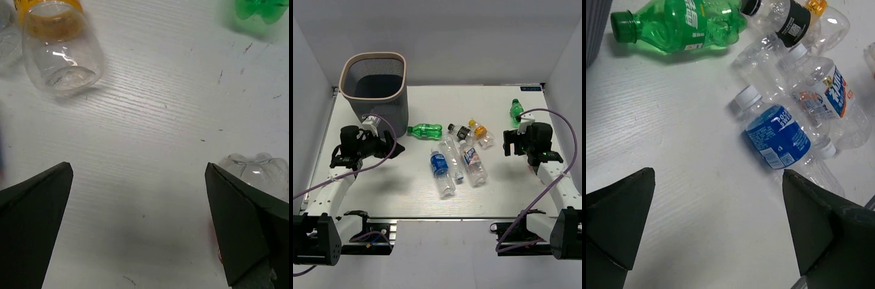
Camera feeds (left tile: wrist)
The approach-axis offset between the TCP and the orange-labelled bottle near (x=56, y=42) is 13.6 centimeters.
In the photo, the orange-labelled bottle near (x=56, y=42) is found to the left of the gripper.
